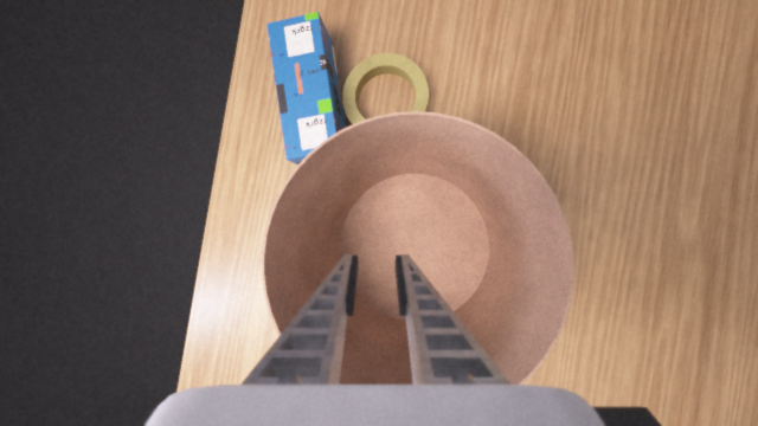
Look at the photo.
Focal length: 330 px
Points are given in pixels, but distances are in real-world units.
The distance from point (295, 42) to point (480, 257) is 34 centimetres.
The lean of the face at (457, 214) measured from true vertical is 90 deg.
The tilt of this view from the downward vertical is 7 deg.
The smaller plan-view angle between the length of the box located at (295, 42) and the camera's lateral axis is 81 deg.
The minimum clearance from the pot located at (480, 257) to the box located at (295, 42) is 3 centimetres.
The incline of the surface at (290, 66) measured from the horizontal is 0 deg.
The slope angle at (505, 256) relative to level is 80 deg.
